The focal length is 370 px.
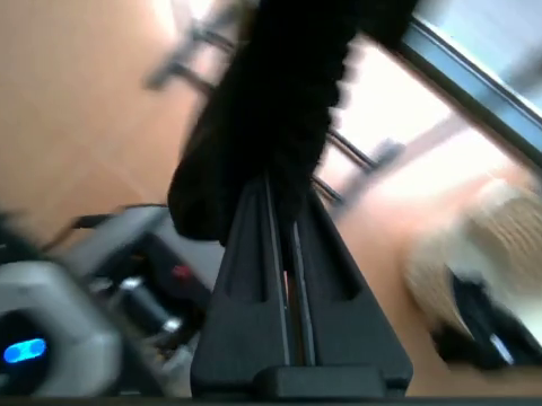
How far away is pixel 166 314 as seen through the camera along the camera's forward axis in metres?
0.946

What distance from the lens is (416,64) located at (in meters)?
1.323

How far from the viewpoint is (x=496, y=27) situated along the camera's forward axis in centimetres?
116.3

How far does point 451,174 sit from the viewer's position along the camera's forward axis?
4.232ft

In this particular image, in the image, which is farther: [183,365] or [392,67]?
[392,67]

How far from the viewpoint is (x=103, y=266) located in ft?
2.939

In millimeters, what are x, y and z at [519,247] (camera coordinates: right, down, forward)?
(755, 136, 1146)

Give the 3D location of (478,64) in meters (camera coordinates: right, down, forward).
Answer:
(0.711, -0.476, 1.292)

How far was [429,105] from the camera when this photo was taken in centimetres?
131.0

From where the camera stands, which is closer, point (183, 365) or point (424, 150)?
point (183, 365)

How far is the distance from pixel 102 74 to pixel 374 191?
101.5 centimetres

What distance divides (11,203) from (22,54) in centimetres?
52.6

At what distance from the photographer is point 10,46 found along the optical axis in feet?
3.989

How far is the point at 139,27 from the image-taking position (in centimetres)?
126.1

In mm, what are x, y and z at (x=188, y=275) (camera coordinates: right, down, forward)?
(-211, 185, 914)

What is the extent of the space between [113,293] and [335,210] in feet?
2.384

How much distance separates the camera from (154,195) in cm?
119.2

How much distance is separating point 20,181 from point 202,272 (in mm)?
740

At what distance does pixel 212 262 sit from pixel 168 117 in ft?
1.873

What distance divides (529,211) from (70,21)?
156.3 centimetres
